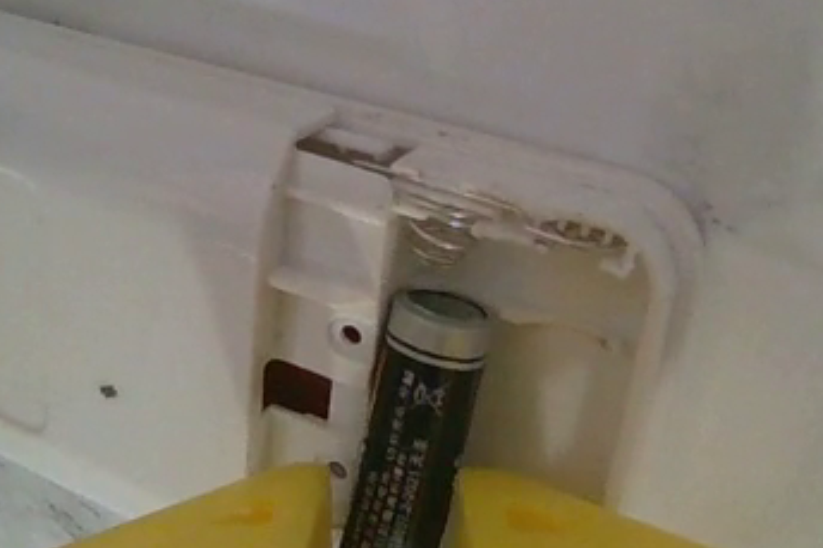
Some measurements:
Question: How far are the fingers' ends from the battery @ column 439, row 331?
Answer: About 24mm.

